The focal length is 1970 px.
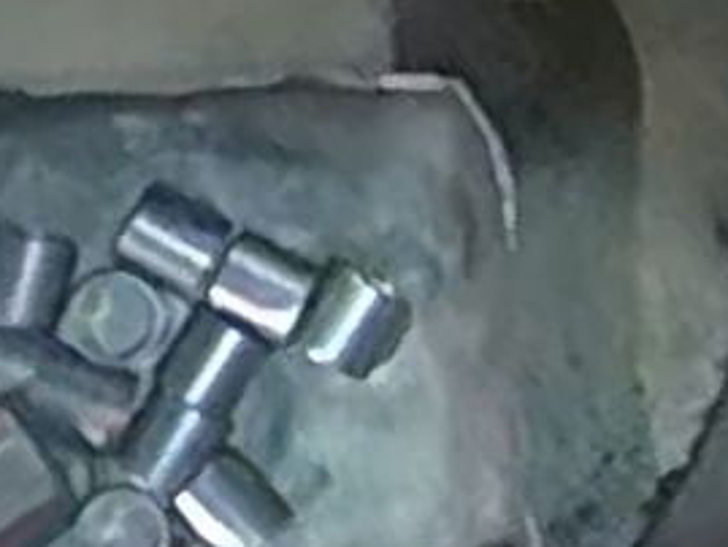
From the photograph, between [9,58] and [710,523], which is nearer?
[710,523]

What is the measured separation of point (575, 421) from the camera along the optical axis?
0.57 m

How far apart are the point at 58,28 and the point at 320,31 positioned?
0.08 metres

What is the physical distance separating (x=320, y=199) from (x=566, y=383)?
9.0cm

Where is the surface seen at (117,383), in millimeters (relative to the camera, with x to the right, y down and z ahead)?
(-69, 31, 561)

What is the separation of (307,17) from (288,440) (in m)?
0.14

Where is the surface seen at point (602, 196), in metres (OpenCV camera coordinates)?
(0.072, -0.023, 0.591)

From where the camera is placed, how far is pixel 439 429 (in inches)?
22.08

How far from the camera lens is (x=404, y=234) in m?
0.57

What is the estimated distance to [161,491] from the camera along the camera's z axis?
21.66 inches

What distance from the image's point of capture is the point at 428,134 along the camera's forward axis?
1.827 feet

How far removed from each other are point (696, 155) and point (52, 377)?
20.1cm

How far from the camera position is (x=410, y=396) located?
1.848 feet

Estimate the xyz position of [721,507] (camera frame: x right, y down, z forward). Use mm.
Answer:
(101, 66, 556)

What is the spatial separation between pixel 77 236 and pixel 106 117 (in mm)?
36

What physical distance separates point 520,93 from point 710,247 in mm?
75

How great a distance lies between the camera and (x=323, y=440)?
566 mm

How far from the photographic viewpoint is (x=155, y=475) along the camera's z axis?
0.55 meters

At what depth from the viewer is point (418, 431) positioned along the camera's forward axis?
1.842 feet
